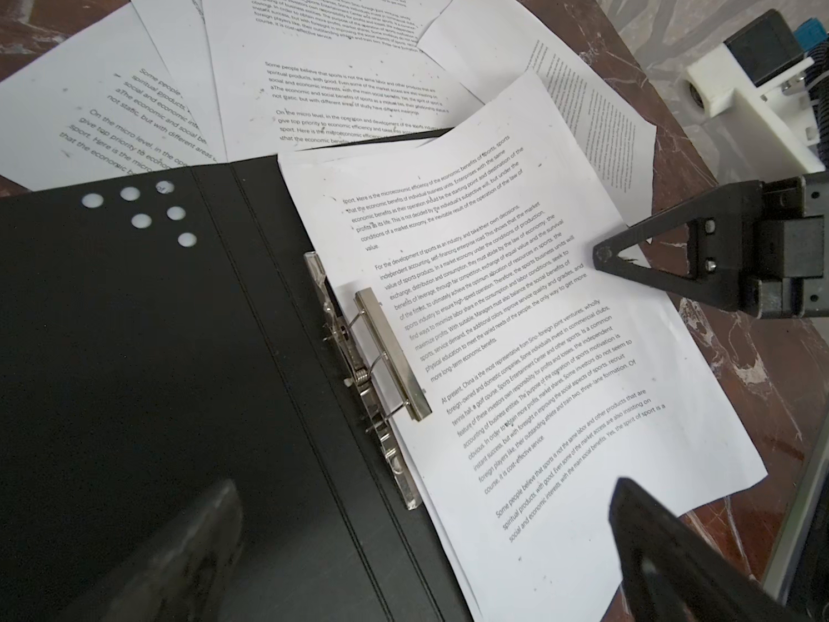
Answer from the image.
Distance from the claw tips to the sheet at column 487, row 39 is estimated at 42.7 centimeters.
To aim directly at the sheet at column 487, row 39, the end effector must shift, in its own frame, up.
